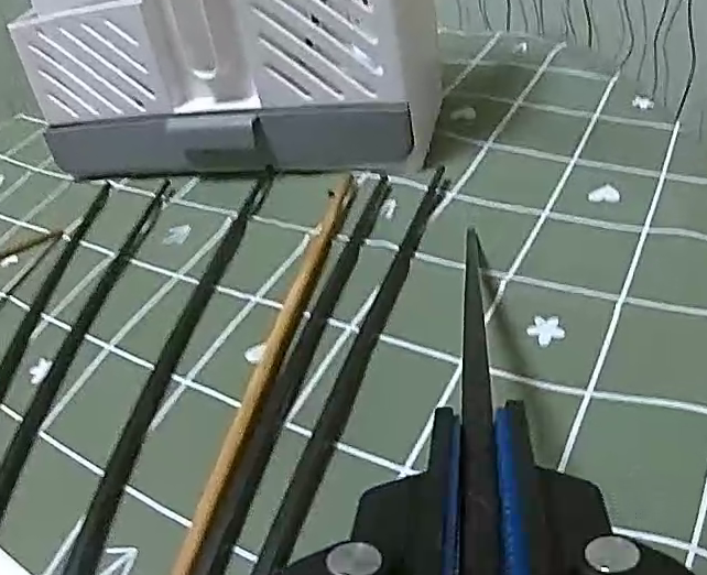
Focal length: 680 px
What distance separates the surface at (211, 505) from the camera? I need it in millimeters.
218 millimeters

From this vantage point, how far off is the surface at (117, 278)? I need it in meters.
0.324 meters

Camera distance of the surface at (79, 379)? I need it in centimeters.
27.6 centimeters

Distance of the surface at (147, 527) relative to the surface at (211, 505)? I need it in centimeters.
2.7 centimeters

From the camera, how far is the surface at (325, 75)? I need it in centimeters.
32.2 centimeters

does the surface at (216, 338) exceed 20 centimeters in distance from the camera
yes

